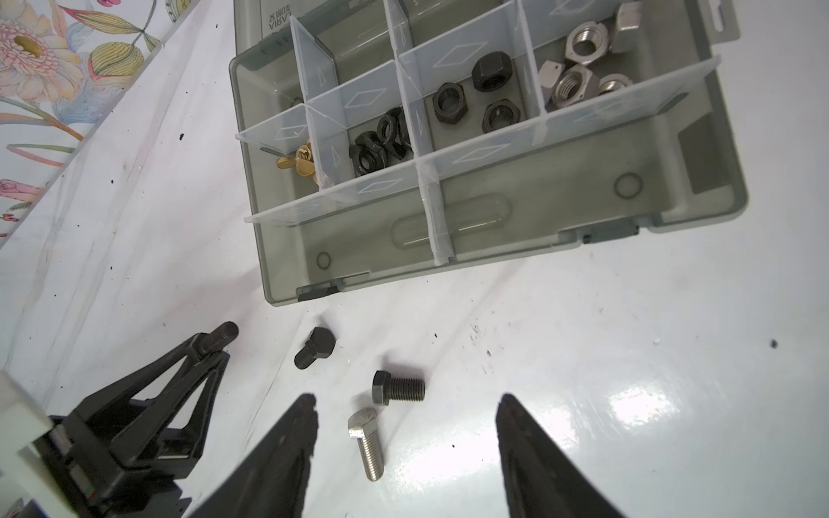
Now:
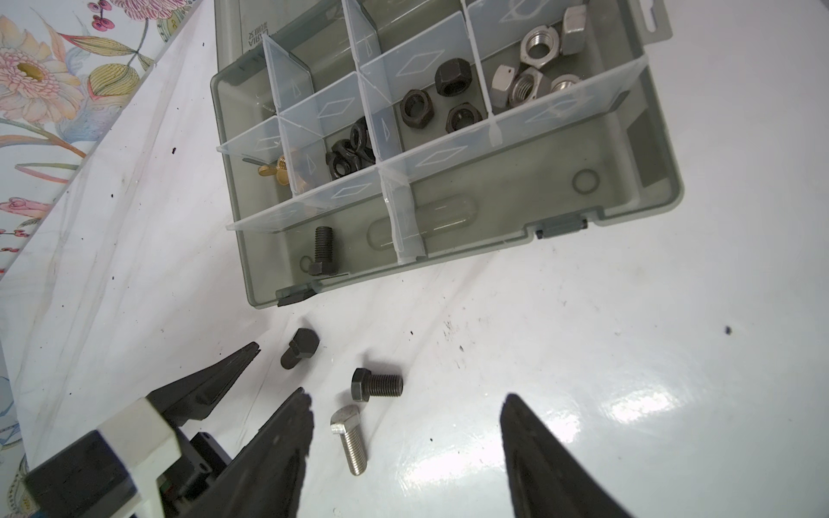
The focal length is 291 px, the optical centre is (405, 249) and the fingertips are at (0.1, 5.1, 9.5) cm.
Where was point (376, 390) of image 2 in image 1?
[397, 394]
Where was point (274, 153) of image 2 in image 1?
[293, 143]
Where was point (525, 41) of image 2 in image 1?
[571, 36]
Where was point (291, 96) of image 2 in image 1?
[316, 83]
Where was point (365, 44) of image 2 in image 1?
[399, 31]
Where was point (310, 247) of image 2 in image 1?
[328, 243]
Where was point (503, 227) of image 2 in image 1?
[537, 230]
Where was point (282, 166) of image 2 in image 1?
[303, 157]
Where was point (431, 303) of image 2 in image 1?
[458, 306]
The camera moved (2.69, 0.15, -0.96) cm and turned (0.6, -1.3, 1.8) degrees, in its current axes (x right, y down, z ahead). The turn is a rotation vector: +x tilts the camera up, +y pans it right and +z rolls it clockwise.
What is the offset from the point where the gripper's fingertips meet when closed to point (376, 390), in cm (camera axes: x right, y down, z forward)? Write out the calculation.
Same point in image 1: (397, 394)
Lens distortion: small
Without the rotation = (397, 394) rotated by (-0.6, 1.3, -1.8) degrees = (408, 398)
Shift in x = 408 - 376 = 32 px
Pixels from centre = 408 - 405 = 3 px
Depth = (focal length × move right - pixels from centre × move ahead) / shift = (291 × 2.69 - 3 × (-0.96)) / 32 = (782.79 - (-2.88)) / 32 = 785.67 / 32 = 24.6 cm
Right of the camera ≈ -2.5 cm
Down from the camera ≈ 11.2 cm
From the fingertips = (right, down, depth) - fingertips = (-2.5, 11.2, 24.6) - (0.1, 5.1, 9.5) = (-2.6, 6.1, 15.1) cm
Between the fingers? no
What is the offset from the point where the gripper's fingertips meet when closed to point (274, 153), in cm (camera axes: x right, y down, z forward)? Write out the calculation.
Same point in image 1: (293, 143)
Lens distortion: small
Without the rotation = (293, 143) rotated by (-0.6, 1.3, -1.8) degrees = (298, 151)
Shift in x = 298 - 274 = 24 px
Pixels from centre = 298 - 405 = -107 px
Depth = (focal length × move right - pixels from centre × move ahead) / shift = (291 × 2.69 - (-107) × (-0.96)) / 24 = (782.79 - 102.72) / 24 = 680.07 / 24 = 28.3 cm
Right of the camera ≈ -12.7 cm
Down from the camera ≈ -8.7 cm
From the fingertips = (right, down, depth) - fingertips = (-12.7, -8.7, 28.3) - (0.1, 5.1, 9.5) = (-12.8, -13.8, 18.8) cm
Between the fingers? no
